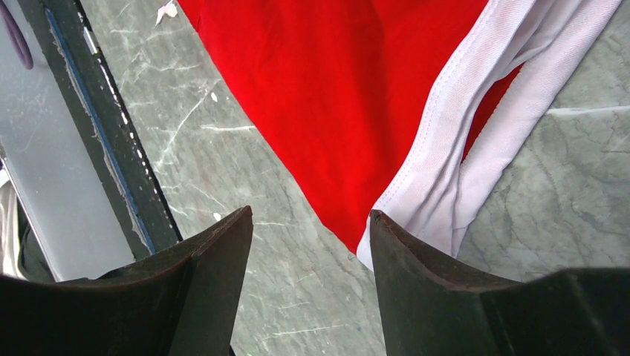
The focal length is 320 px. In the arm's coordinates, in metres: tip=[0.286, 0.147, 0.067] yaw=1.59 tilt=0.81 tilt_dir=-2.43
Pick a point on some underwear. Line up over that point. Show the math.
Underwear: at (394, 92)
Going straight down, the gripper lands at: (355, 190)
Error right in the picture ≈ 0.019 m
Error up in the picture ≈ 0.056 m
Picture right, in the arm's axes = (cos(yaw), sin(yaw)) = (cos(1.59), sin(1.59)) = (-0.019, 1.000)
Picture up, in the arm's axes = (-sin(yaw), cos(yaw)) = (-1.000, -0.019)
Move = error right × picture right + error up × picture up = 0.019 × (-0.019, 1.000) + 0.056 × (-1.000, -0.019) = (-0.056, 0.018) m
Target = tip + move = (0.286, 0.147) + (-0.056, 0.018) = (0.230, 0.165) m
Distance to move = √((-0.056)² + 0.018²) = 0.059 m
Already lined up (within 0.02 m)? 0.059 ≥ 0.02, so no
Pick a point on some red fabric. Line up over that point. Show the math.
Red fabric: at (329, 64)
Going straight down, the gripper lands at: (355, 190)
Error right in the picture ≈ -0.018 m
Error up in the picture ≈ 0.069 m
Picture right, in the arm's axes = (cos(yaw), sin(yaw)) = (cos(1.59), sin(1.59)) = (-0.019, 1.000)
Picture up, in the arm's axes = (-sin(yaw), cos(yaw)) = (-1.000, -0.019)
Move = error right × picture right + error up × picture up = -0.018 × (-0.019, 1.000) + 0.069 × (-1.000, -0.019) = (-0.069, -0.019) m
Target = tip + move = (0.286, 0.147) + (-0.069, -0.019) = (0.217, 0.128) m
Distance to move = √((-0.069)² + (-0.019)²) = 0.072 m
Already lined up (within 0.02 m)? 0.072 ≥ 0.02, so no
